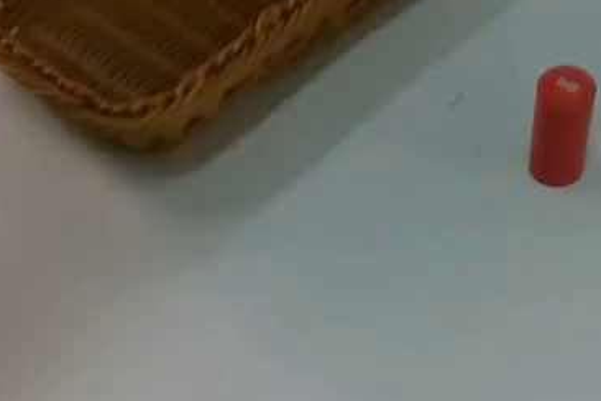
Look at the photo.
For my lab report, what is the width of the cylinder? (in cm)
2.6
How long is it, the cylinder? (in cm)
6.5
